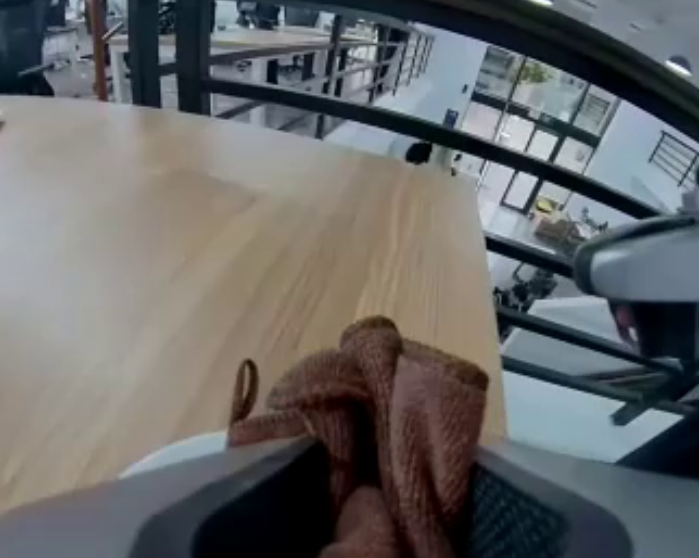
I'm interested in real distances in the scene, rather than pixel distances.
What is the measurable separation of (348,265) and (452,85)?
6059 millimetres

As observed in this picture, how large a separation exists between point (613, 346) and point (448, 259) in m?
0.662

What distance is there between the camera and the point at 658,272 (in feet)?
0.362

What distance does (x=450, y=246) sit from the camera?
1.015 feet

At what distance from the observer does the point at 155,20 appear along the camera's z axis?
0.507 meters

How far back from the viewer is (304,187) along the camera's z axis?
349 millimetres

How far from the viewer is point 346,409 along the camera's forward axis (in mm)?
85

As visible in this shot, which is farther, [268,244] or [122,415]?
[268,244]

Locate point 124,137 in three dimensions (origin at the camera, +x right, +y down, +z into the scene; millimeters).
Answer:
(-317, -195, 392)

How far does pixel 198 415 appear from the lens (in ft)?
0.525

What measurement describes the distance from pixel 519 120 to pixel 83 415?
676.6 cm

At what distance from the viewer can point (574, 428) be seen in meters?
0.780

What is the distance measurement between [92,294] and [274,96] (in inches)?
20.59

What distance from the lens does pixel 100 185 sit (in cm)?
30.0

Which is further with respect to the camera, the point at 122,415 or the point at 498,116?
the point at 498,116

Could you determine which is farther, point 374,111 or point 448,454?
point 374,111

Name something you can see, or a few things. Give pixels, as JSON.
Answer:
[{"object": "brown cloth", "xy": [385, 441]}]

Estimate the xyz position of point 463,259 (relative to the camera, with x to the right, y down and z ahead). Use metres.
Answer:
(0.108, -0.018, 0.298)
